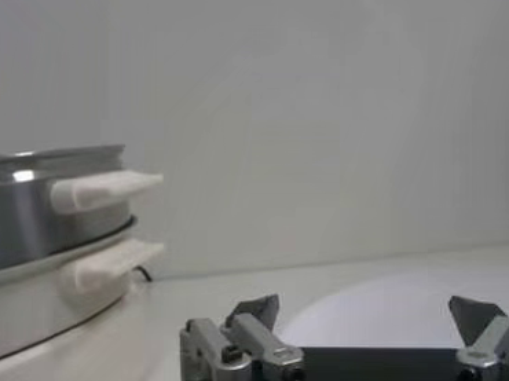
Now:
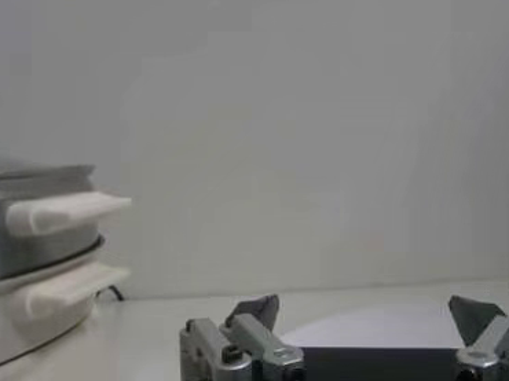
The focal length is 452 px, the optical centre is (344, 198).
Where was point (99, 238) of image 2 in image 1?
[132, 218]
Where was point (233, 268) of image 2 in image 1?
[256, 245]
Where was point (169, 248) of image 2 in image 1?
[193, 227]
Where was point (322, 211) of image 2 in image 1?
[342, 184]
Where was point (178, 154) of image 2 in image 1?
[196, 134]
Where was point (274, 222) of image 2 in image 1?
[295, 197]
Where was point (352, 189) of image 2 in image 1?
[371, 161]
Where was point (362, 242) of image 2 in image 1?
[383, 214]
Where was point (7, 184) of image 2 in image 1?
[50, 163]
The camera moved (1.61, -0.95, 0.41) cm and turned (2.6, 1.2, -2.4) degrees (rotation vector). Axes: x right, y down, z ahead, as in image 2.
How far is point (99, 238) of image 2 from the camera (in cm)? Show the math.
Same point in image 1: (132, 218)
Lens distortion: small
With the camera's turn undone = (132, 218) rotated by (-2.6, -1.2, 2.4) degrees = (119, 230)
Shift in x = 119 - 99 = 20 px
Pixels from centre = 119 - 344 = -225 px
Depth = (focal length * move right - pixels from centre * move ahead) / shift = (452 * 1.61 - (-225) * 0.41) / 20 = (727.72 - (-92.25)) / 20 = 819.97 / 20 = 41.0 cm
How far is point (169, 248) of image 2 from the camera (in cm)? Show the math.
Same point in image 1: (193, 227)
Lens distortion: small
With the camera's turn undone = (193, 227) rotated by (-2.6, -1.2, 2.4) degrees = (180, 241)
Shift in x = 180 - 169 = 11 px
Pixels from centre = 180 - 344 = -164 px
Depth = (focal length * move right - pixels from centre * move ahead) / shift = (452 * 1.61 - (-164) * 0.41) / 11 = (727.72 - (-67.24)) / 11 = 794.96 / 11 = 72.3 cm
